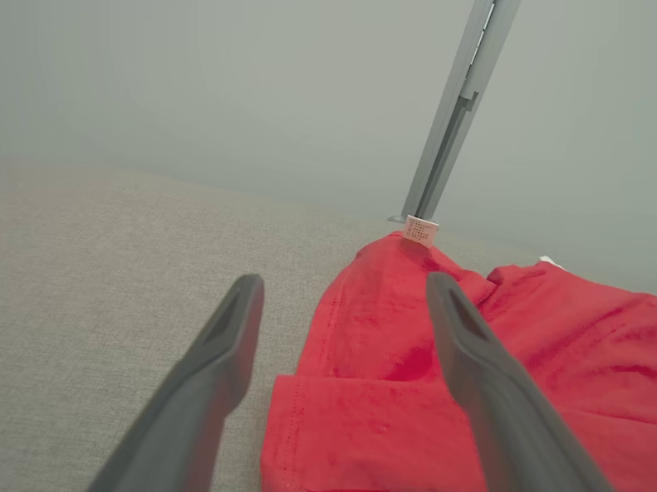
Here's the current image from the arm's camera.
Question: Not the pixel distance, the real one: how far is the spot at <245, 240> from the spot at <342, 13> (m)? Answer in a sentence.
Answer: The distance from the spot at <245, 240> to the spot at <342, 13> is 0.449 m.

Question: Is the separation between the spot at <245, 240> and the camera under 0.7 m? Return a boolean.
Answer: True

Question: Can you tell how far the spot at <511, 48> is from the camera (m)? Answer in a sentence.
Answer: Along the camera's viewing axis, the spot at <511, 48> is 0.674 m out.

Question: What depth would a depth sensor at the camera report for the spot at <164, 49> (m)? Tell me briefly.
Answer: The spot at <164, 49> sits 0.649 m from the camera.

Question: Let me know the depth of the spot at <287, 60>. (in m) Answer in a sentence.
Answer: The z-distance from the camera to the spot at <287, 60> is 0.663 m.

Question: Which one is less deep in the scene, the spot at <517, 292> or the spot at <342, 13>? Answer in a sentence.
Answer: Of the spot at <517, 292> and the spot at <342, 13>, the camera is closer to the spot at <517, 292>.

